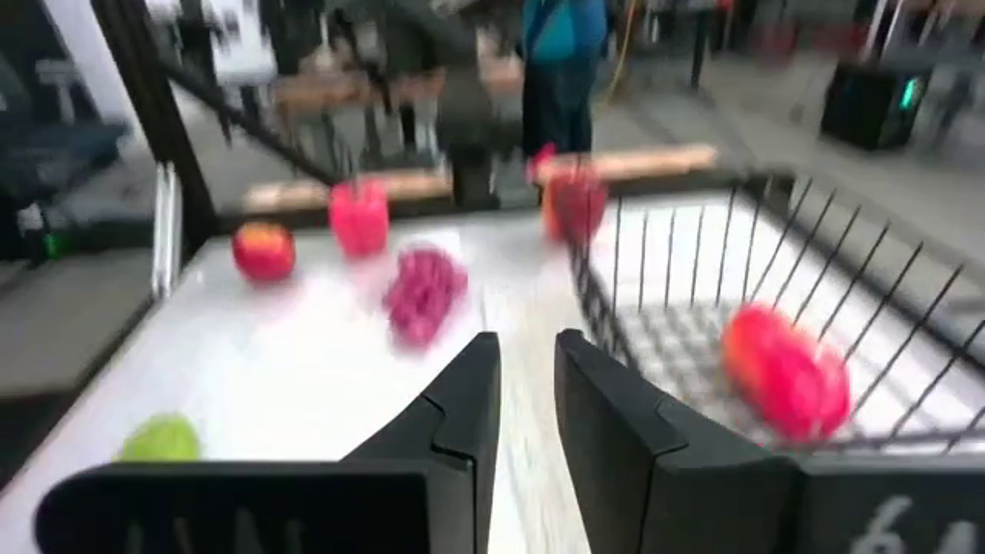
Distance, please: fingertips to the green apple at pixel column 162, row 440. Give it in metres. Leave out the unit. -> 0.327
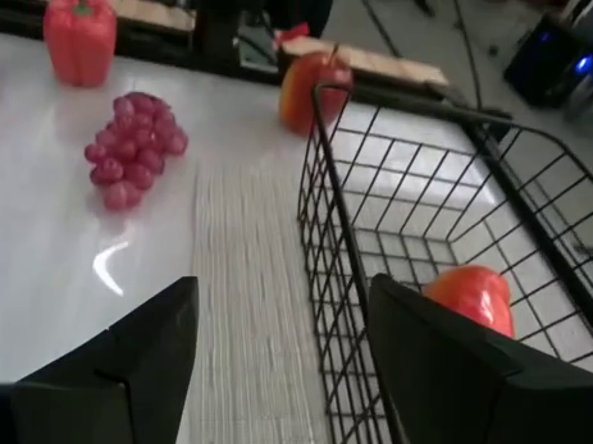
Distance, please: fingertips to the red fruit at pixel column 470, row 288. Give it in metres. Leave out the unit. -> 0.228
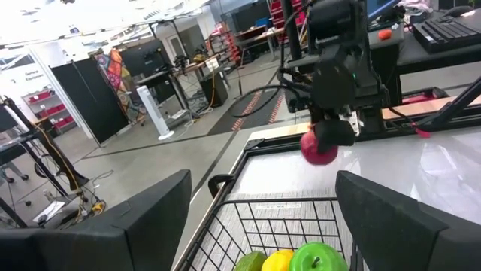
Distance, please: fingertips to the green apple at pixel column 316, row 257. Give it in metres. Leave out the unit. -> 0.260
